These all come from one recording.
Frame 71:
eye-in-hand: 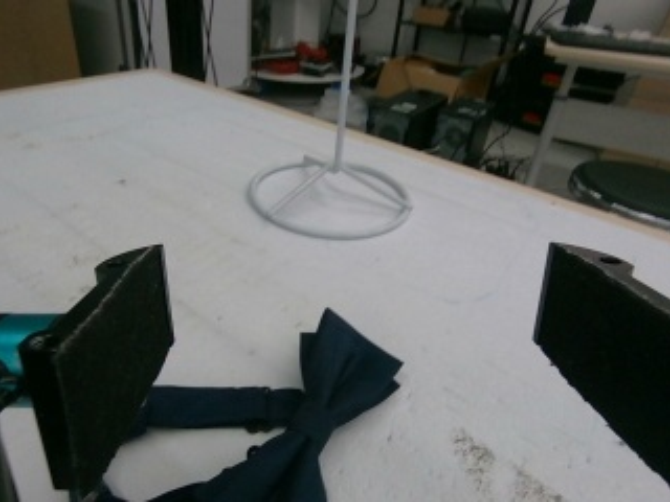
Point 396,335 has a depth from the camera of 0.26 metres.
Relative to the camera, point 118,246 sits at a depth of 0.30 metres.
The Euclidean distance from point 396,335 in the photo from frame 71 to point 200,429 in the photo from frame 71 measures 0.12 metres.
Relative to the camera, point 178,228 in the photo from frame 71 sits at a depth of 0.32 metres.
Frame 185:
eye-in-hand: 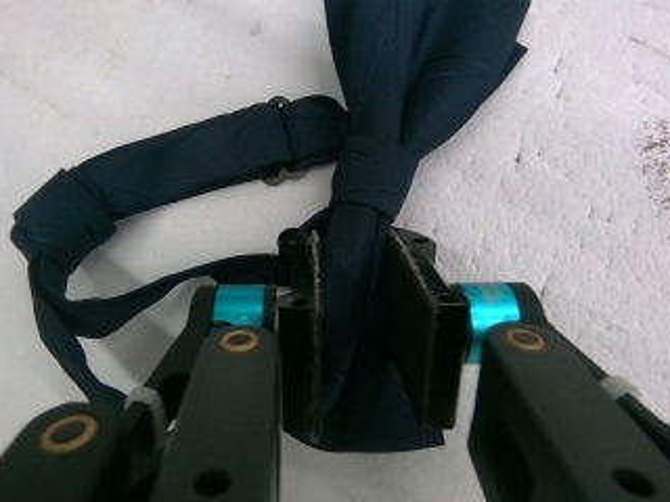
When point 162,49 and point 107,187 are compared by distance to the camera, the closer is point 107,187.
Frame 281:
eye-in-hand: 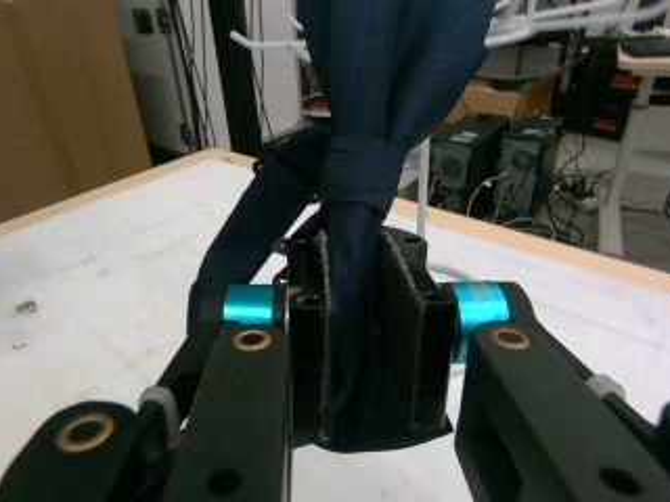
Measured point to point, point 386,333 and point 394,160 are 0.04 metres apart.
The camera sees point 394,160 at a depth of 0.10 metres.
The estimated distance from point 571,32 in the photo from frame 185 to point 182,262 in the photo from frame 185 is 0.12 metres.
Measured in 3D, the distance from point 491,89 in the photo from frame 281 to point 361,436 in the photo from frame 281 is 2.57 metres.
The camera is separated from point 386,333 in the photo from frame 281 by 0.10 metres.
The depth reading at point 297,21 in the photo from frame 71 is 2.95 metres.
